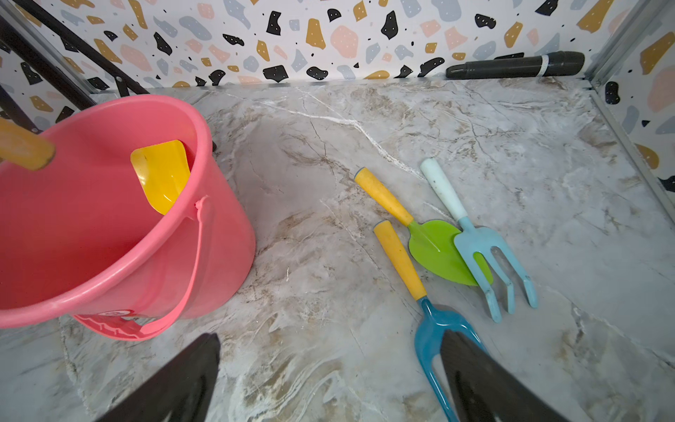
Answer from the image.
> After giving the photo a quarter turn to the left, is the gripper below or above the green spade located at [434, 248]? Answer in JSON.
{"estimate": "below"}
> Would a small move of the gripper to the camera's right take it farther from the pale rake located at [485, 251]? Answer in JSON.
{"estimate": "no"}
